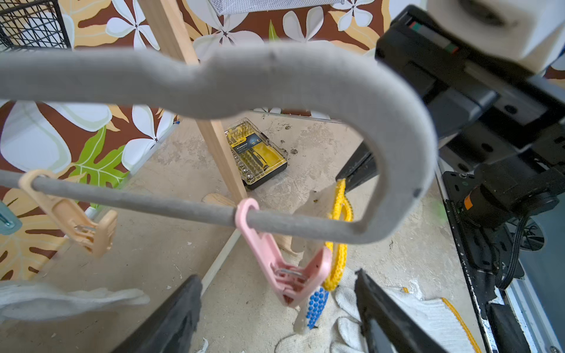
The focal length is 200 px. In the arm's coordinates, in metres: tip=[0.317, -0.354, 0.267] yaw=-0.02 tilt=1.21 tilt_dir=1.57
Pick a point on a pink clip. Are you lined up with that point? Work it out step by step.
Pink clip: at (295, 282)
Spot straight below the gripper: (282, 294)
Offset right in the image ≈ 0.007 m
Offset up in the image ≈ 0.004 m
Image right, in the arm's axes = (cos(yaw), sin(yaw)) = (cos(-0.02), sin(-0.02)) = (1.000, -0.020)
Image up, in the arm's axes = (-sin(yaw), cos(yaw)) = (0.020, 1.000)
Move = offset right × image right + offset up × image up = 0.007 × (1.000, -0.020) + 0.004 × (0.020, 1.000) = (0.007, 0.004) m
New position = tip + move = (0.317, -0.354) + (0.007, 0.004) = (0.324, -0.350) m
Distance to move = √(0.007² + 0.004²) = 0.008 m
Lined up (within 0.02 m)? 0.008 < 0.02, so yes
